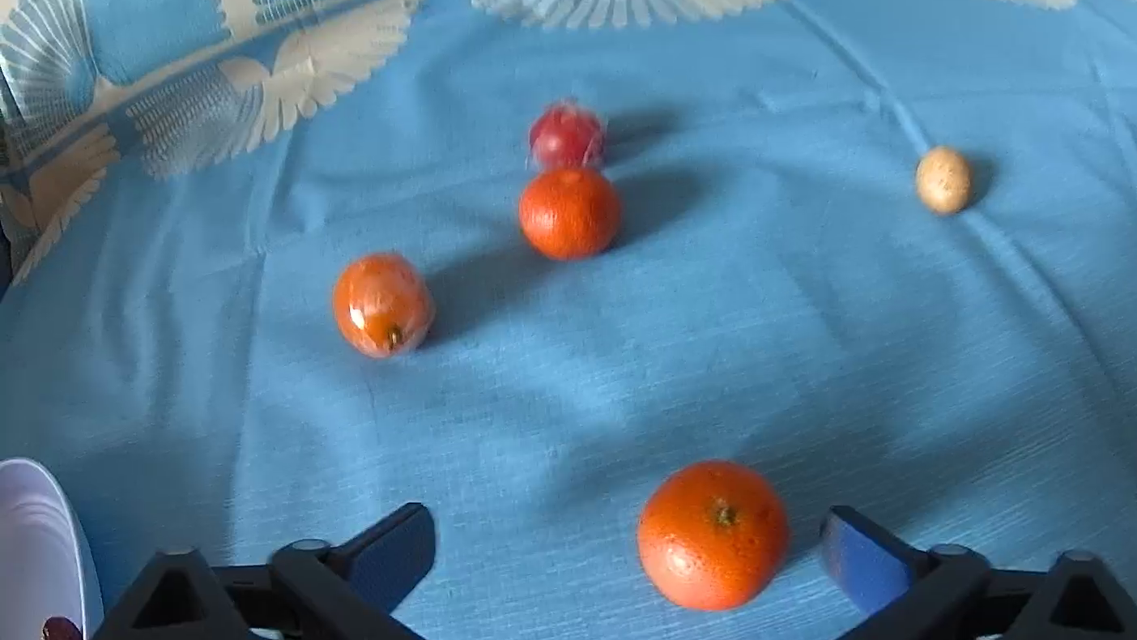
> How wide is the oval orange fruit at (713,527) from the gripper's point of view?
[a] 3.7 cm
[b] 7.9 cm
[a] 3.7 cm
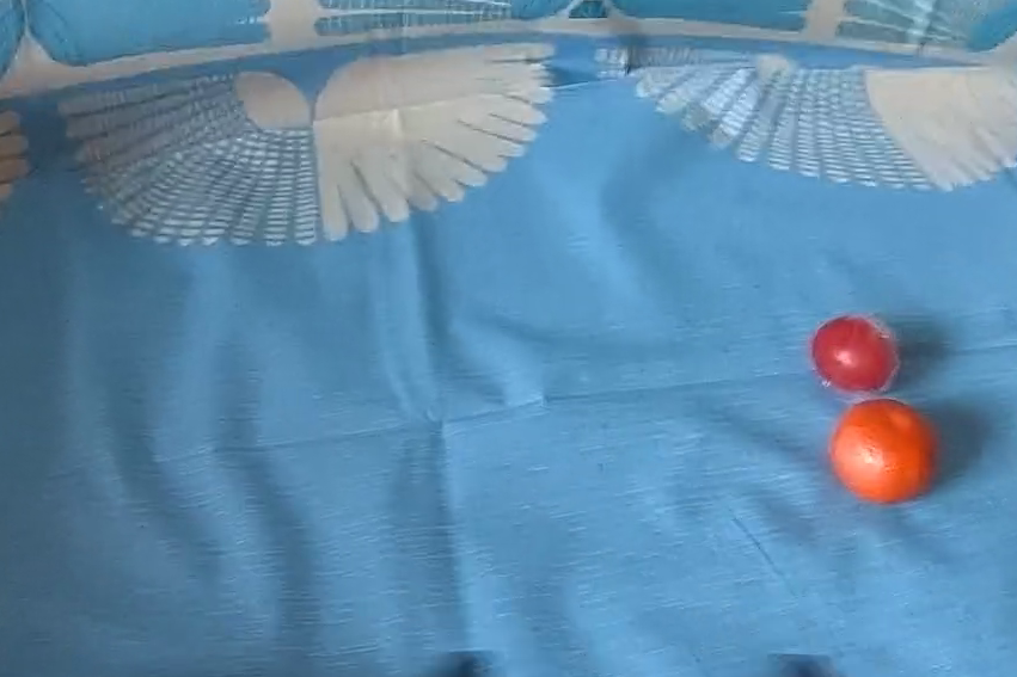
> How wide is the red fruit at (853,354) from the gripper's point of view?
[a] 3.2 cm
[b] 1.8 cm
[a] 3.2 cm
